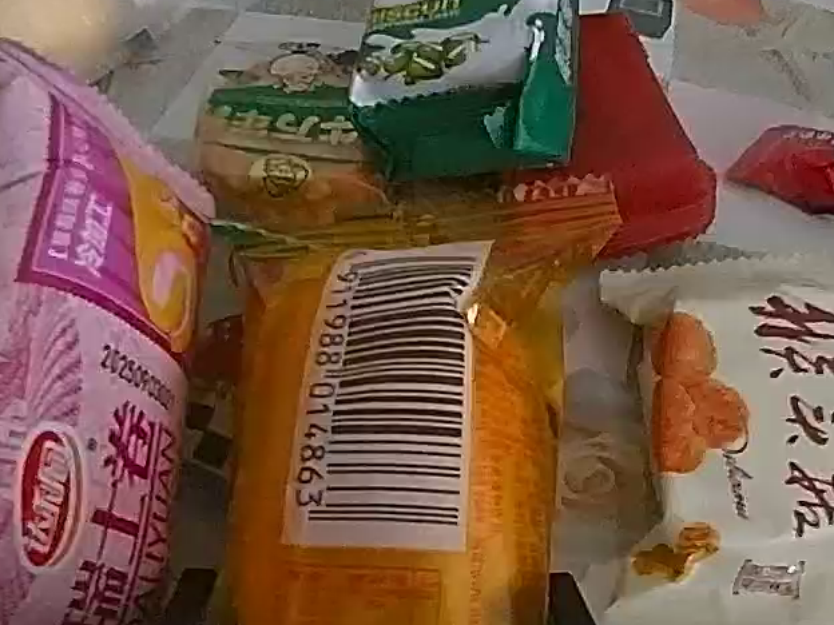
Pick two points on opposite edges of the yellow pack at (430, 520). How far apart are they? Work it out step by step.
Actual span ≈ 4.5 cm
Edge pixels: (233, 502), (549, 531)
Apparent span = √((549 − 233)² + (531 − 502)²) = 317 px
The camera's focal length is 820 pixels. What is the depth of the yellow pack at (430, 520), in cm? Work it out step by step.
Depth = focal length × actual span / apparent span = 820 × 4.5 / 317 = 11.6 cm
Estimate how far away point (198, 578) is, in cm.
11.2
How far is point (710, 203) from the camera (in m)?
0.16
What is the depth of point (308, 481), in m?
0.11
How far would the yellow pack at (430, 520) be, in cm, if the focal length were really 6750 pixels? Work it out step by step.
Depth = focal length × actual span / apparent span = 6750 × 4.5 / 317 = 95.8 cm
